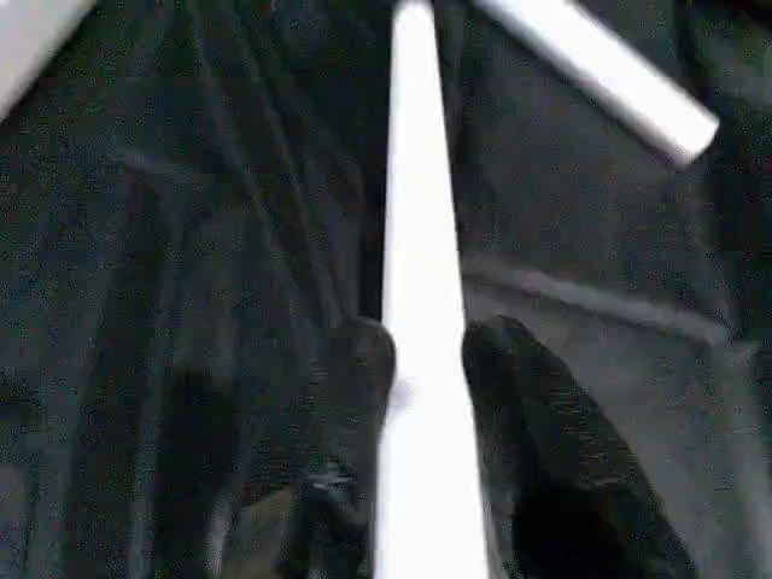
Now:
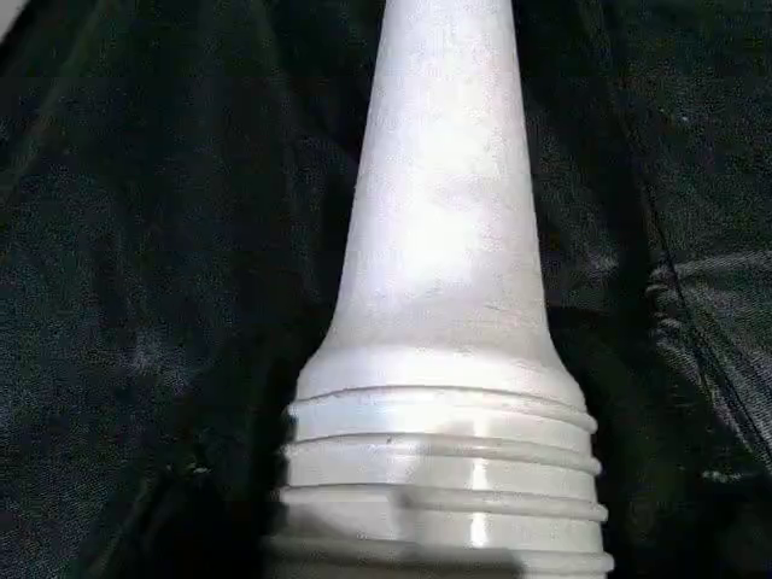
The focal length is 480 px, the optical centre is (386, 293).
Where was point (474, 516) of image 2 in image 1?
out of view
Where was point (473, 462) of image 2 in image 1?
out of view
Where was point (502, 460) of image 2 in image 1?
out of view
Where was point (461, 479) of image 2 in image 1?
out of view
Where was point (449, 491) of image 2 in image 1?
out of view
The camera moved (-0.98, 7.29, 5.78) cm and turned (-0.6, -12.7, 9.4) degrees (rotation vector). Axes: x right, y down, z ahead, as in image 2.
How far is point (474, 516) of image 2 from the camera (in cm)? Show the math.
In image 1: out of view, so can't triangulate
Depth by eye ≈ 5.7 cm
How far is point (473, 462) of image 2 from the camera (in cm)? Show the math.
In image 1: out of view, so can't triangulate
Depth by eye ≈ 6.0 cm
